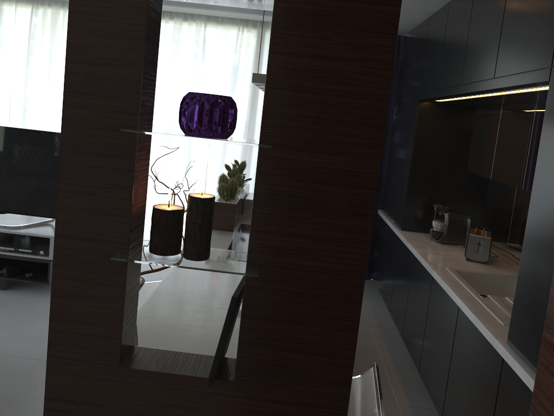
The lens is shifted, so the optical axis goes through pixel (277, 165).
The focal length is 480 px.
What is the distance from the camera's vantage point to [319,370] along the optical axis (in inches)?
44.0

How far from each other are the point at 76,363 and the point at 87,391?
0.07 metres

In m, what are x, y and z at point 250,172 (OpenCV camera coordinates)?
(-0.28, 0.08, 5.14)

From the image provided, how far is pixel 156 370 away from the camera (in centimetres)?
114

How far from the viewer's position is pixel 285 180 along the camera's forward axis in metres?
1.08

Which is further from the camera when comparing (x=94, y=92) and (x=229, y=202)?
(x=229, y=202)

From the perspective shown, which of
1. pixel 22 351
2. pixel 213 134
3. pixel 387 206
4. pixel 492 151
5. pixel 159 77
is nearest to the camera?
pixel 213 134

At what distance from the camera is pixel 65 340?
1.13 metres

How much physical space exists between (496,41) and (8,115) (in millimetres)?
4876

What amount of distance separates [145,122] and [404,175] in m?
3.35

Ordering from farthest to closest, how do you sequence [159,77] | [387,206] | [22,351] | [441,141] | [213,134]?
[159,77] > [387,206] > [441,141] > [22,351] > [213,134]

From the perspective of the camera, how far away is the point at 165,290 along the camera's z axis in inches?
86.6

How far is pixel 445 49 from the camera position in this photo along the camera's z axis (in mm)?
3367

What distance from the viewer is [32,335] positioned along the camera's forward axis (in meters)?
3.16

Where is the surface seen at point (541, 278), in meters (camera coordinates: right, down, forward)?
(1.00, 0.43, 1.82)

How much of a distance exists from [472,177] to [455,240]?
61 cm

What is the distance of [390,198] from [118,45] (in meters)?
3.88

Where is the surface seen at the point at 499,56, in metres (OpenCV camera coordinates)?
(1.13, -0.55, 2.43)

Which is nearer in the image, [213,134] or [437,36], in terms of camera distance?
[213,134]

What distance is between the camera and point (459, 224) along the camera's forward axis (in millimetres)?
3698

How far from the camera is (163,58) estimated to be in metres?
5.03

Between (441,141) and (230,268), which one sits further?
(441,141)

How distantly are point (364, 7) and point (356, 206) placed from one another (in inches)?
17.1
